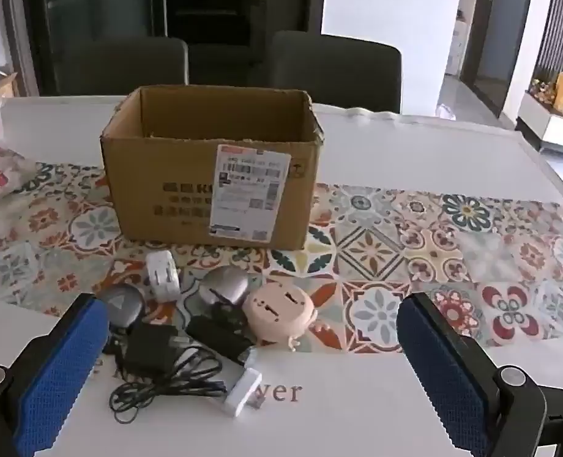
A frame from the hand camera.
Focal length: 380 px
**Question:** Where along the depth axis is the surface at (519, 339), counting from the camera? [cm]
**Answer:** About 39.0cm

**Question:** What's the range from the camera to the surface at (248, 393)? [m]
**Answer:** About 0.322m

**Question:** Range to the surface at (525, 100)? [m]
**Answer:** About 2.282m

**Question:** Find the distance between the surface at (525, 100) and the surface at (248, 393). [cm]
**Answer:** About 291.4cm

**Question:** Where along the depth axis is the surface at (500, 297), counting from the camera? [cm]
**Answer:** About 43.9cm

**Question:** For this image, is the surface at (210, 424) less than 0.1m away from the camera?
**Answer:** No

